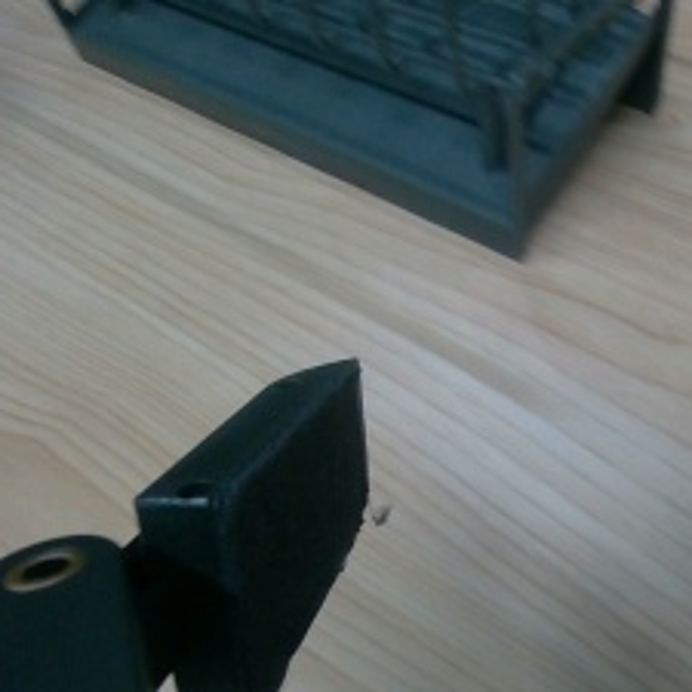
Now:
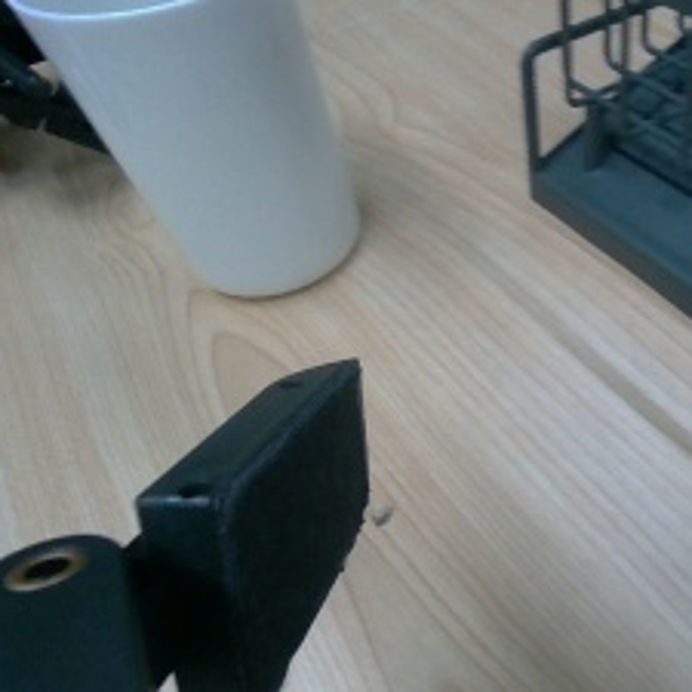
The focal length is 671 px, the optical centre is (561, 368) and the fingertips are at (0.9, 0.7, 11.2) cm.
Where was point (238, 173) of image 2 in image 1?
out of view
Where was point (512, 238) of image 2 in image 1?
[57, 94]
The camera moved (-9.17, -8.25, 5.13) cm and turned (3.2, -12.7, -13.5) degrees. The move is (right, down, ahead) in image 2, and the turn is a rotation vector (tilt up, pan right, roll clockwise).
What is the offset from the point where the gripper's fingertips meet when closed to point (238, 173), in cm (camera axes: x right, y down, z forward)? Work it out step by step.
Match in image 1: out of view, so can't triangulate
Depth by eye ≈ 20.3 cm
Right of the camera = (x - centre x) × depth / focal length = (238 - 561) × 20.3 / 671 = -9.8 cm
Down from the camera = (y - centre y) × depth / focal length = (173 - 368) × 20.3 / 671 = -5.9 cm
Offset = (right, down, depth) - fingertips = (-9.8, -5.9, 20.3) - (0.9, 0.7, 11.2) = (-10.7, -6.6, 9.1) cm
Is that point where the fingertips would close? no
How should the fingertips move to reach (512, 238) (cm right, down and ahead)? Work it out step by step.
Match in image 1: (57, 94)
Lens distortion: small
Without the rotation = (57, 94) rotated by (-3.2, 12.7, 13.5) degrees = (326, 86)
Disparity in x = 326 - 512 = -186 px
Pixels from centre = 326 - 561 = -235 px
Depth = (focal length × move right - pixels from centre × move ahead) / disparity = (671 × (-9.17) - (-235) × 5.13) / (-186) = (-6153.07 - (-1205.55)) / (-186) = -4947.52 / (-186) = 26.6 cm
Right of the camera = (x - centre x) × depth / focal length = (512 - 561) × 26.6 / 671 = -1.9 cm
Down from the camera = (y - centre y) × depth / focal length = (238 - 368) × 26.6 / 671 = -5.2 cm
Offset = (right, down, depth) - fingertips = (-1.9, -5.2, 26.6) - (0.9, 0.7, 11.2) = (-2.8, -5.9, 15.4) cm
Is that point where the fingertips would close? no
